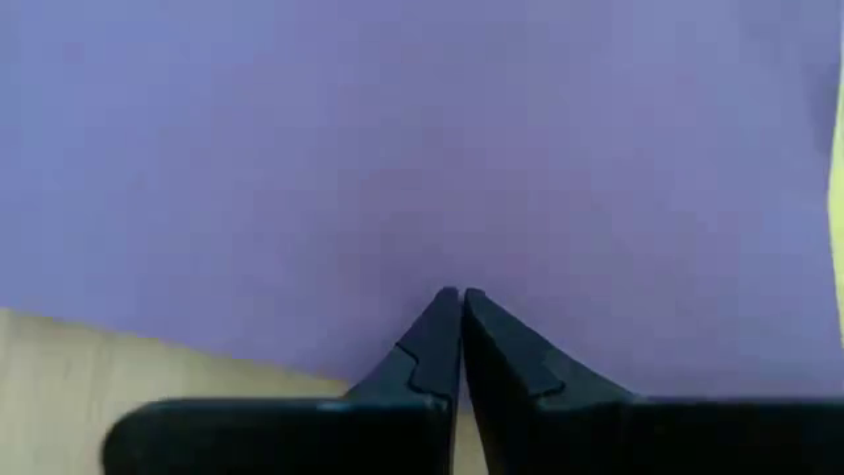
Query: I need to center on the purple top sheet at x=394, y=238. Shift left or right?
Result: left
